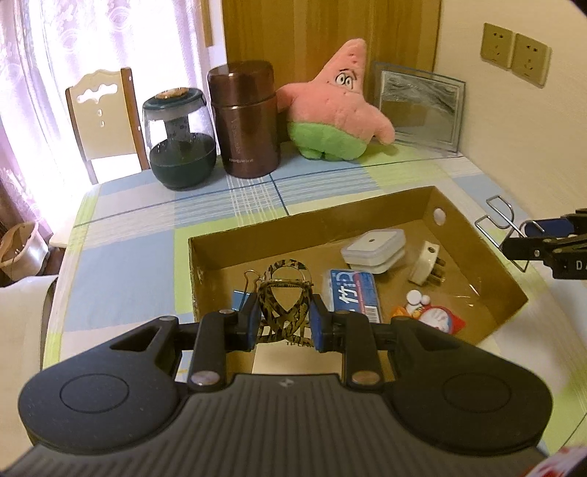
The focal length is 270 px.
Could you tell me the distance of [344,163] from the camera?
0.507m

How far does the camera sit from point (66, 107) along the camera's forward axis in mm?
880

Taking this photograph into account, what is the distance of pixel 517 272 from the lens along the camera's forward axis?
12.23 inches

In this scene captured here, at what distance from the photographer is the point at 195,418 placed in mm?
45

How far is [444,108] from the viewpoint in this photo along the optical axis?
1.621 ft

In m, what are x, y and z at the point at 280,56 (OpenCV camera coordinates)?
(-0.010, -0.336, 0.443)

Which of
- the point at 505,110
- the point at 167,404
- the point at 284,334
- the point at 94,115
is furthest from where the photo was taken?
the point at 94,115

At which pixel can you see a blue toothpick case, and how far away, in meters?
[354,294], 0.269 meters

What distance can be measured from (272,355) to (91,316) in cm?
24.6

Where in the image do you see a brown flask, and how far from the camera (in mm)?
[245,121], 413 mm

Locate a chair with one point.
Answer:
(102, 117)

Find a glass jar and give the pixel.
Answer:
(179, 139)

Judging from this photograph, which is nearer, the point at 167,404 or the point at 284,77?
the point at 167,404

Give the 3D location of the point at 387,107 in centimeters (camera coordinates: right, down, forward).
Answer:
(22.2, -27.7, 52.9)

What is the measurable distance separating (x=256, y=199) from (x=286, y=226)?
136 mm

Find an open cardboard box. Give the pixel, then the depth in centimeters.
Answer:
(312, 217), 32.6 centimeters

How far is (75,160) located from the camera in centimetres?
110.0

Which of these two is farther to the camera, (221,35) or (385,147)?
(385,147)

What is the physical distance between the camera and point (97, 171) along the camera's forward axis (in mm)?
1082

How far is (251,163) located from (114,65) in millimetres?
1090

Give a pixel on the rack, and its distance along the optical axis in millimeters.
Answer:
(499, 199), 431 millimeters

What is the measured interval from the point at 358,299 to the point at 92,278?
36.1cm

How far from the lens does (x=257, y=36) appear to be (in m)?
0.404
